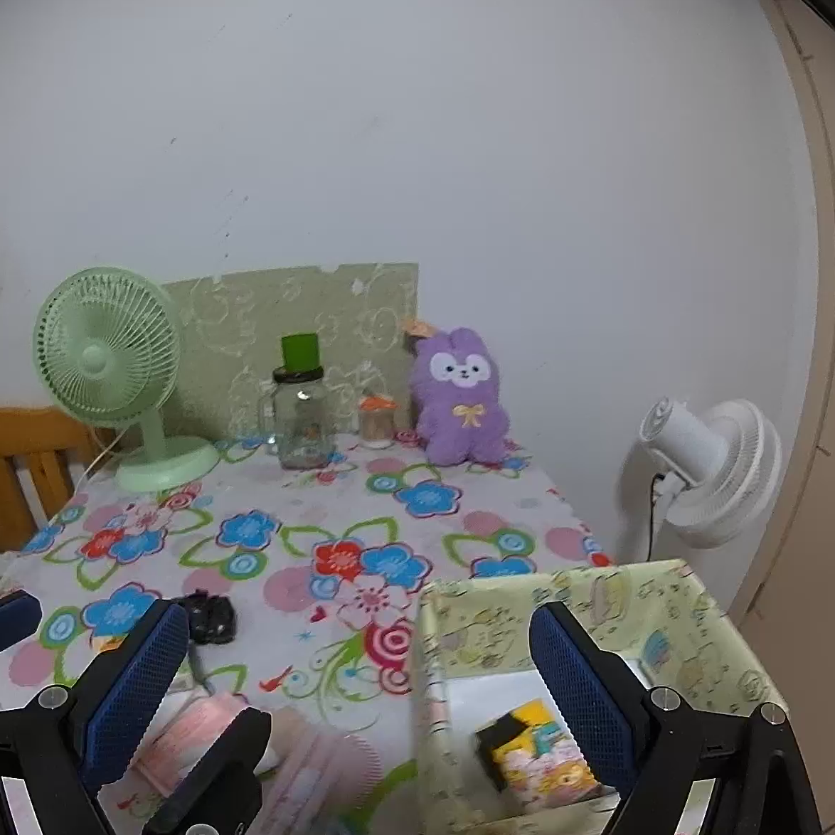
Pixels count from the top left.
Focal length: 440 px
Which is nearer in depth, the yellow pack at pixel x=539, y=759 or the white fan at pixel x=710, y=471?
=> the yellow pack
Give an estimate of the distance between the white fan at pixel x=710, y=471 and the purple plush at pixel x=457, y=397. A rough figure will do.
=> 47 centimeters
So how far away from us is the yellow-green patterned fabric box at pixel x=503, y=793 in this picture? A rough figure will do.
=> 19 centimeters
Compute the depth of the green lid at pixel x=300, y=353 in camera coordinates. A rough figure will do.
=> 56 centimeters
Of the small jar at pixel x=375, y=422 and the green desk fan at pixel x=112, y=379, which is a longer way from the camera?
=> the small jar
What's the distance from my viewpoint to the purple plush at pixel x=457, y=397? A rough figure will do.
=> 60 centimeters
